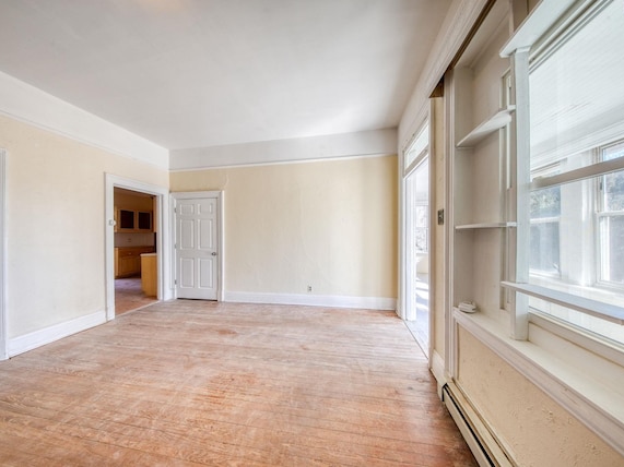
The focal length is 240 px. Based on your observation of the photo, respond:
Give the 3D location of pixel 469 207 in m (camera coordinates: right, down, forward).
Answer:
(1.04, -0.17, 1.62)

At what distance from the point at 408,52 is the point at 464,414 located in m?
2.69

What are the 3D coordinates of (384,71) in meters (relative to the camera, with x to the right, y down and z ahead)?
(0.68, -1.55, 2.31)

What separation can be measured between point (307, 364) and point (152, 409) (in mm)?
1200

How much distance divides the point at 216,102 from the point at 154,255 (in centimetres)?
338

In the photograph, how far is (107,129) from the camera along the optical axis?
319cm

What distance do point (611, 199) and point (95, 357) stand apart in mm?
3690

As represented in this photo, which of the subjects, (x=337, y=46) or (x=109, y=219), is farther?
(x=109, y=219)

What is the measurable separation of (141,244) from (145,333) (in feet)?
18.5

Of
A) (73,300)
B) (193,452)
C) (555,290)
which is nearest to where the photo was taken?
(555,290)

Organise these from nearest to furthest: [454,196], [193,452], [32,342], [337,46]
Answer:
[193,452] < [454,196] < [337,46] < [32,342]

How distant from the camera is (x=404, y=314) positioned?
3315 mm

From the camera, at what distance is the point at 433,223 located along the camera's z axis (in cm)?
210

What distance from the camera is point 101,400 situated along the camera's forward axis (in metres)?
1.68

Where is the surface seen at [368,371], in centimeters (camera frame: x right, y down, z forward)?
(49, 120, 210)

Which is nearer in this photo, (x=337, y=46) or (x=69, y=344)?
(x=337, y=46)

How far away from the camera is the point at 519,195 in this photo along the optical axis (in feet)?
3.71

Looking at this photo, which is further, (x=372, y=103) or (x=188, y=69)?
(x=372, y=103)

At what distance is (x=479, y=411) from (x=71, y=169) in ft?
14.6

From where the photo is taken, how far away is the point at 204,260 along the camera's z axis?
14.0 ft

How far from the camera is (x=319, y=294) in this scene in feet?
12.9

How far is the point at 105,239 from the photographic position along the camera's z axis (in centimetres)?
318

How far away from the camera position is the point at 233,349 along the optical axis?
2456mm
